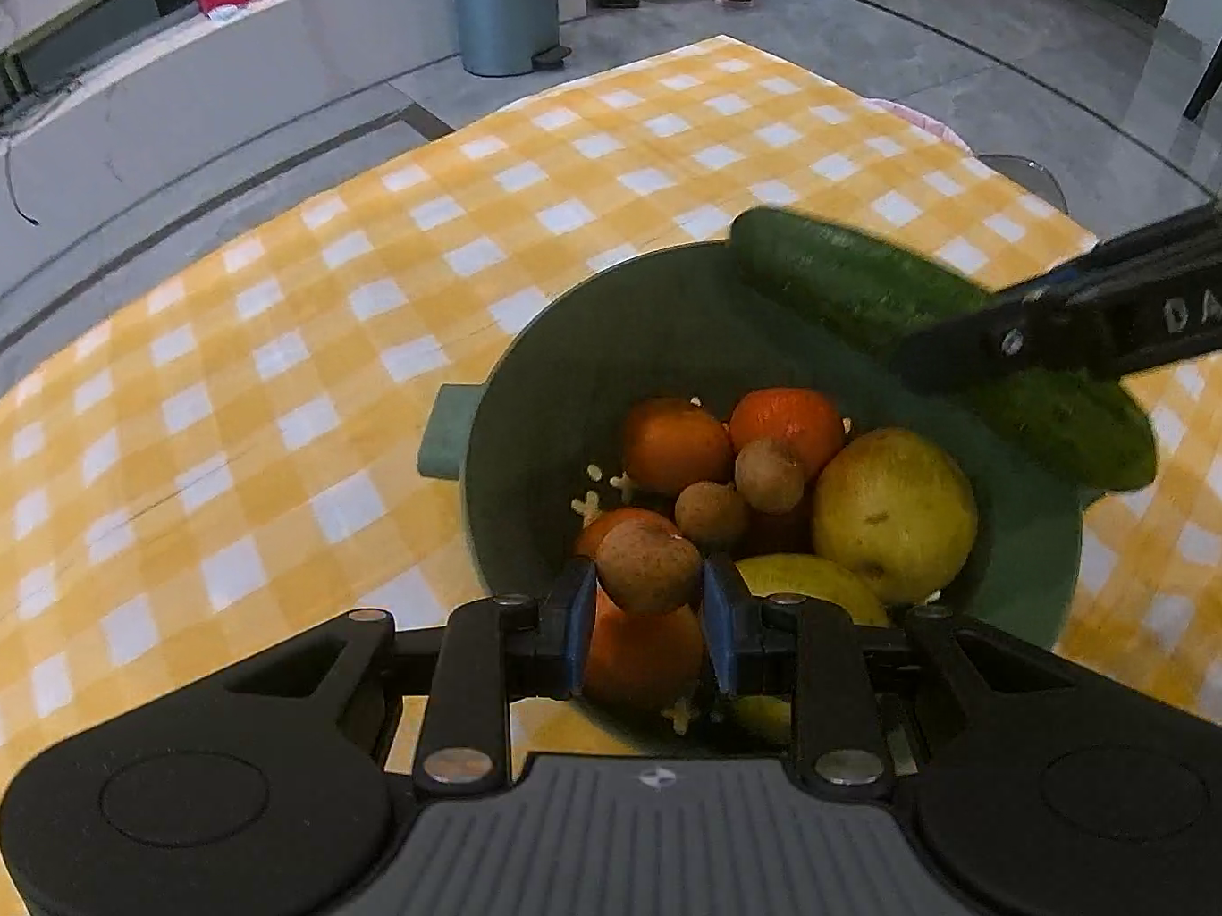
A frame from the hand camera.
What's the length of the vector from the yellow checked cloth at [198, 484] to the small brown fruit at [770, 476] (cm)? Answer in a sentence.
As the crow flies, the yellow checked cloth at [198, 484] to the small brown fruit at [770, 476] is 26 centimetres.

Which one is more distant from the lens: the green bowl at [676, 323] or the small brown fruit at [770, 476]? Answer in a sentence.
Comparing the small brown fruit at [770, 476] and the green bowl at [676, 323], the more distant object is the green bowl.

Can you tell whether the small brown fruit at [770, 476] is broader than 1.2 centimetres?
yes

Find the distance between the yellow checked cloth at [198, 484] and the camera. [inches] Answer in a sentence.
In camera coordinates, the yellow checked cloth at [198, 484] has a depth of 10 inches.

